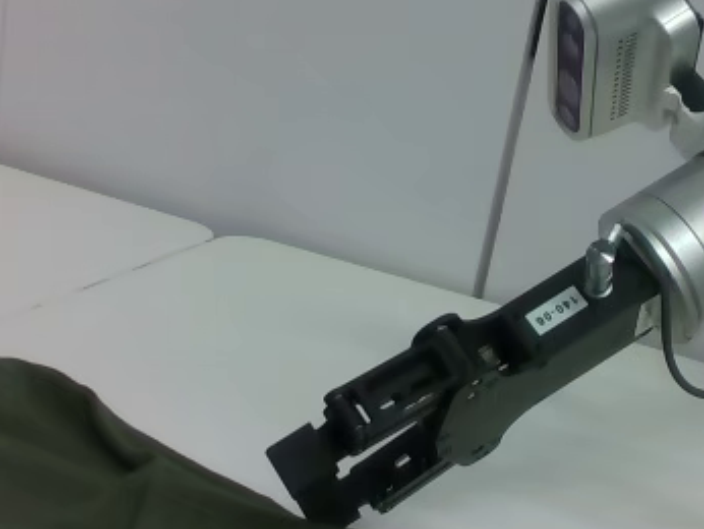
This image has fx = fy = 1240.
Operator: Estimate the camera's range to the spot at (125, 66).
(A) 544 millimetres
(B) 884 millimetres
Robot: B
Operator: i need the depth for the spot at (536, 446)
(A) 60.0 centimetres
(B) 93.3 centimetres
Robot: A
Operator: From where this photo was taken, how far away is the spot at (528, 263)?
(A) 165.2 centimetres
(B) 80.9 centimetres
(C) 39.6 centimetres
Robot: B
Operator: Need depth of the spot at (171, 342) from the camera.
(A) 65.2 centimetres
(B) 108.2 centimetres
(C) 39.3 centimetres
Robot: A
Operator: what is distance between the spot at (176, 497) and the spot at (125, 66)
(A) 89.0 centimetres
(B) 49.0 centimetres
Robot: B
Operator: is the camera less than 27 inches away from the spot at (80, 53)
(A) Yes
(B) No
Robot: B
